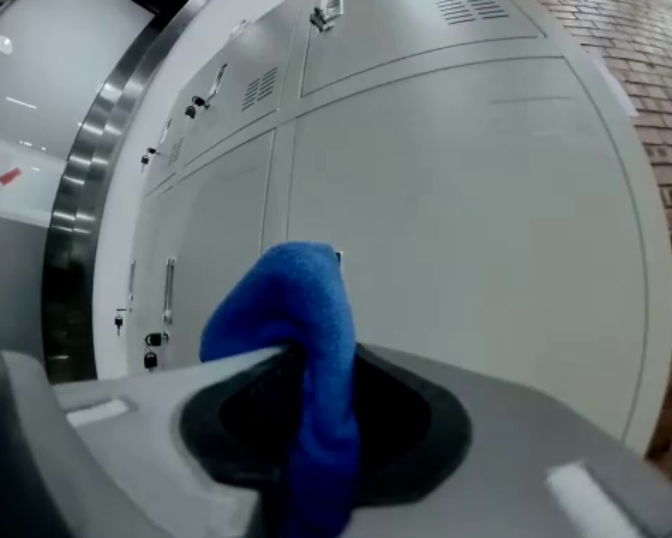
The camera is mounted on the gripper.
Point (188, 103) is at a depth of 0.398 m.
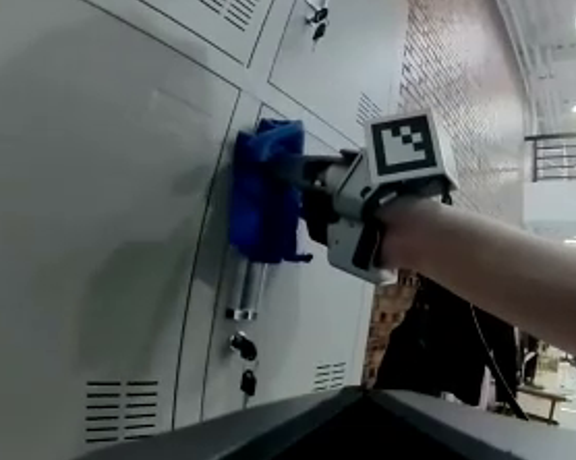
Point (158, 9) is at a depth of 0.282 m.
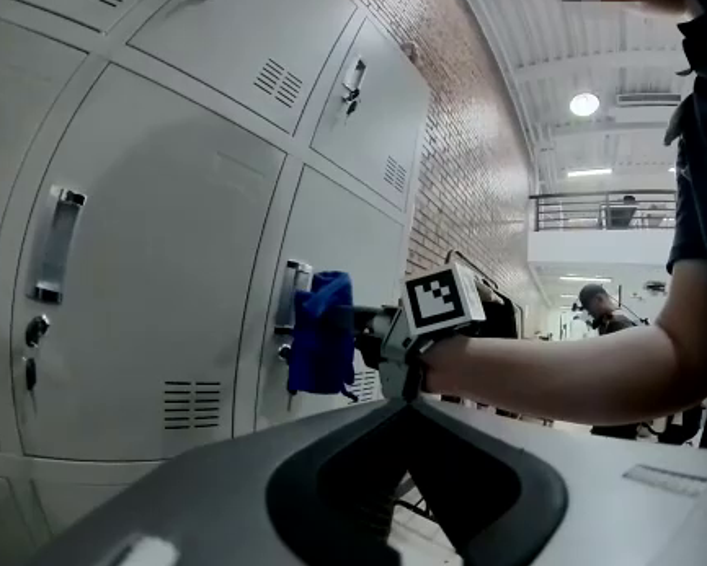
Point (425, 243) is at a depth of 1.421 m.
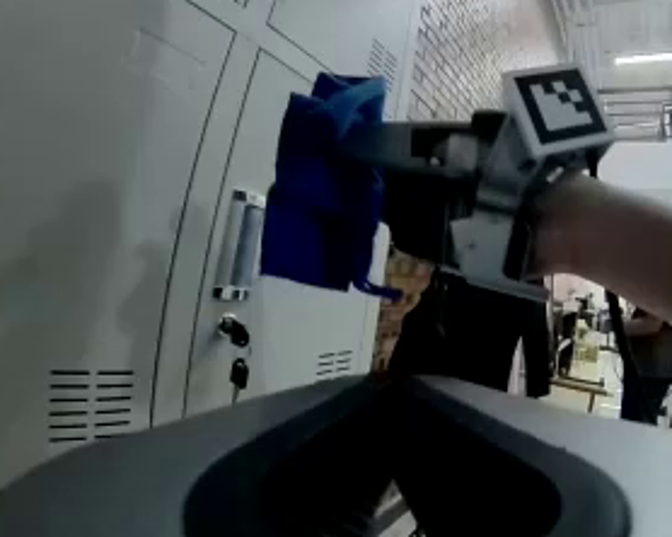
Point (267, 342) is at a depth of 0.401 m.
